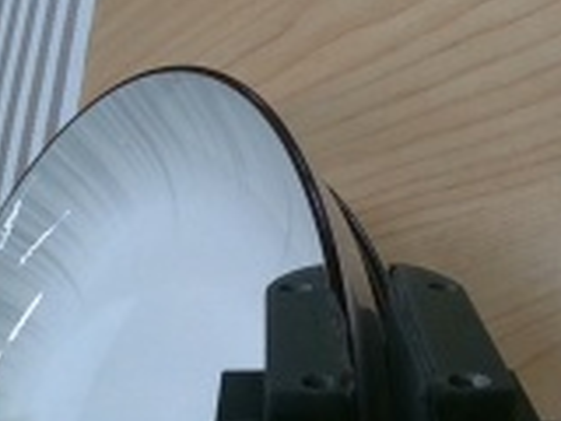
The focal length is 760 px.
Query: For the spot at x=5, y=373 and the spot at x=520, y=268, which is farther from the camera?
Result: The spot at x=5, y=373
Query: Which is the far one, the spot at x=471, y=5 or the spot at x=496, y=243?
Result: The spot at x=471, y=5
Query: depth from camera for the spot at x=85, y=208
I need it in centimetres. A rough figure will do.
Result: 21 centimeters
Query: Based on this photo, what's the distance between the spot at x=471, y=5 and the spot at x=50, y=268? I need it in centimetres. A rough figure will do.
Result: 13 centimeters
